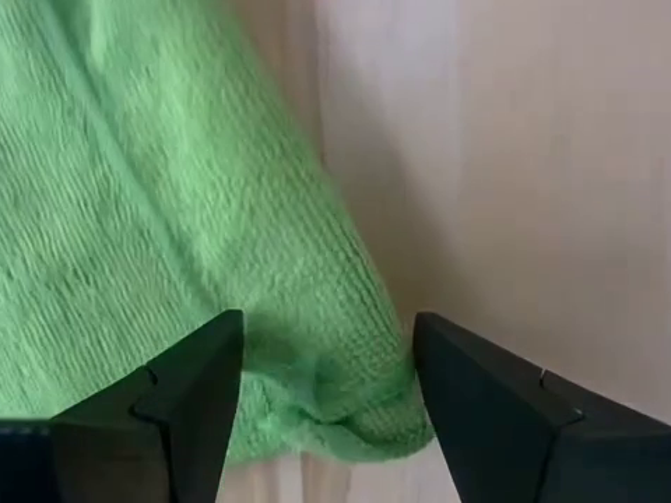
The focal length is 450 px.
### What's the distance to the surface at (x=169, y=478) from the camera position?
a: 3.8 inches
b: 1.3 inches
c: 2.3 inches
d: 0.8 inches
c: 2.3 inches

### From the camera, how far is the surface at (x=34, y=158)?
a: 4.3 inches
b: 8.2 inches
a: 4.3 inches

### Need depth of the surface at (x=126, y=161) from the camera.
a: 20.4 inches
b: 4.2 inches
c: 12.0 inches
d: 7.1 inches
b: 4.2 inches

### Depth of the surface at (x=129, y=140) from the viewer?
a: 1.3 inches
b: 2.3 inches
c: 4.1 inches
d: 0.7 inches
c: 4.1 inches

### How far does the surface at (x=590, y=55) lie from the point of view of this shot?
a: 7.3 inches
b: 4.0 inches
b: 4.0 inches

### I need the actual distance from the surface at (x=273, y=125) to the surface at (x=590, y=55), not the on-screen one.
a: 2.8 inches
b: 4.7 inches
c: 1.6 inches
a: 2.8 inches

### Quick one: depth of the surface at (x=273, y=125)?
a: 15.1 inches
b: 7.6 inches
c: 30.1 inches
d: 3.8 inches
d: 3.8 inches

### I need the actual distance from the surface at (x=126, y=161) to the surface at (x=34, y=158), not the on-screen one.
a: 0.2 inches
b: 0.1 inches
c: 0.5 inches
d: 1.0 inches
d: 1.0 inches

